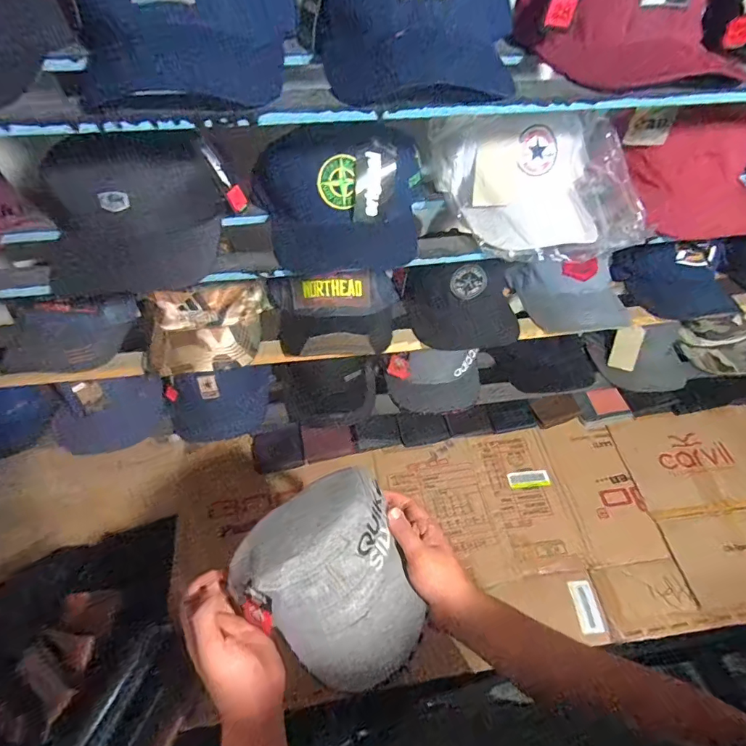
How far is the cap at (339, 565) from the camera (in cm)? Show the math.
Endpoints: (281, 504), (395, 674)
Real size ≈ 21.6 cm
Size in the image = √((395 − 281)² + (674 − 504)²) = 205 px
Focal length ≈ 440 px
Depth = focal length × real size ÷ size in the image = 440 × 21.6 ÷ 205 = 46.4 cm
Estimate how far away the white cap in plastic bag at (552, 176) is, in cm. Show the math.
Endpoints: (434, 185), (633, 185)
Real size ≈ 22.8 cm
Size in the image = 633 − 434 = 199 px
Depth = focal length × real size ÷ size in the image = 440 × 22.8 ÷ 199 = 50.4 cm
